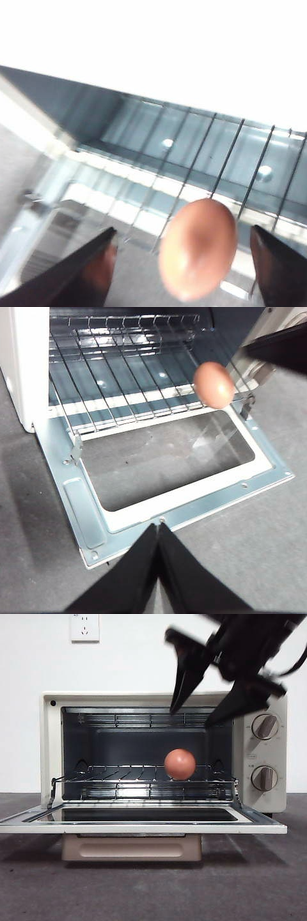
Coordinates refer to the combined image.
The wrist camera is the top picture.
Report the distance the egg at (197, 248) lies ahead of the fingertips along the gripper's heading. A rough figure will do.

Looks like 3 cm.

